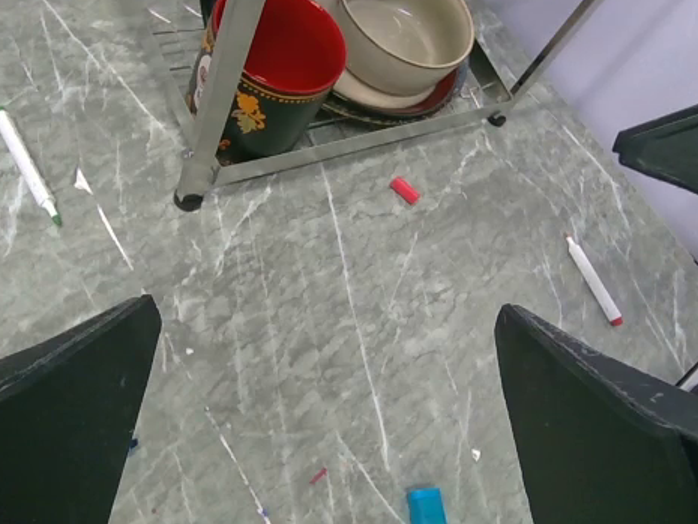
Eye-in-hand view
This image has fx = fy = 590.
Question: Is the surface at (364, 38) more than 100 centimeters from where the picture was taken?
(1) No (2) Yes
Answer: (1) No

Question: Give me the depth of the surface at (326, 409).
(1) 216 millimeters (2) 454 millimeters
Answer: (2) 454 millimeters

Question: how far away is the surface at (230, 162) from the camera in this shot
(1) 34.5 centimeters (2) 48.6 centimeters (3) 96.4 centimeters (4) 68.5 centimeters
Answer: (2) 48.6 centimeters

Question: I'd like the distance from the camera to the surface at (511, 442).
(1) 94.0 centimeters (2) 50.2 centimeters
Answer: (2) 50.2 centimeters

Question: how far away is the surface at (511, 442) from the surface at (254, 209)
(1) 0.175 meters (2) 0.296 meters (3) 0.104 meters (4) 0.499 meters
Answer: (2) 0.296 meters

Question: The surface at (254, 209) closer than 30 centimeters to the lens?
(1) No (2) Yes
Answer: (1) No

